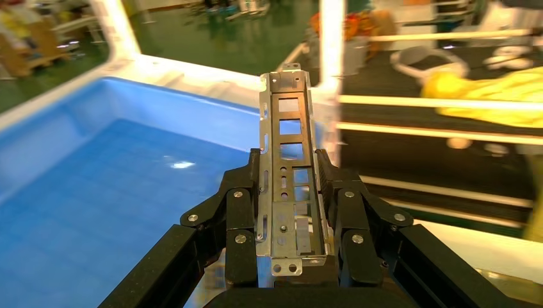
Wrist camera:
Q: Camera distance of point (117, 154)? Reply in plain English.
A: Maybe 404 millimeters.
Q: Calculate the distance from point (35, 79) to point (212, 85). Reply in plain English.
A: Approximately 3913 millimeters.
Q: Looking at this photo, what's the depth of point (84, 170)? Reply in plain English.
A: I'd say 376 millimeters.
Q: Does point (292, 115) appear closer to the camera than point (212, 85) in this picture?
A: Yes.
Q: In this image, which is closer: point (35, 79) or point (458, 97)? Reply in plain English.
A: That's point (458, 97).
Q: Let me know the depth of point (444, 231). Reply in plain English.
A: It's about 618 millimeters away.
Q: Point (117, 154) to point (84, 170), how far? Reply in plain English.
A: About 47 millimeters, straight-line.
